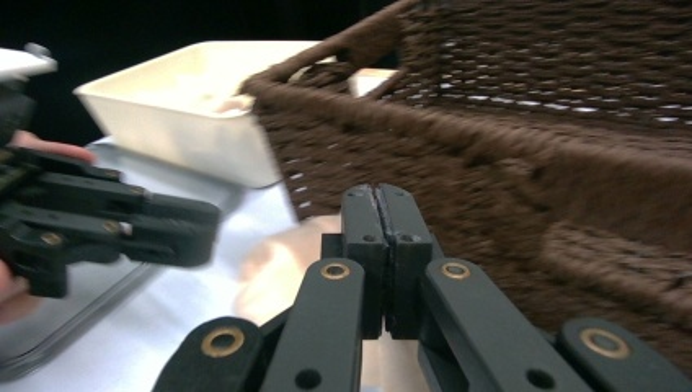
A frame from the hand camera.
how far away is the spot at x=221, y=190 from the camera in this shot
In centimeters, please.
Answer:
32.8 cm
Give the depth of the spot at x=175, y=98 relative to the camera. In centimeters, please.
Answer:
49.0 cm
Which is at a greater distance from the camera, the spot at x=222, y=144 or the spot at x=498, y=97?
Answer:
The spot at x=498, y=97
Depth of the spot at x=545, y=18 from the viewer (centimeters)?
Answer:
30.3 cm
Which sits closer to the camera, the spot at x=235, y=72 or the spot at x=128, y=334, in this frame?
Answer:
The spot at x=128, y=334
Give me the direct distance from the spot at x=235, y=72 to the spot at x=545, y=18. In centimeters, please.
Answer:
39.2 cm
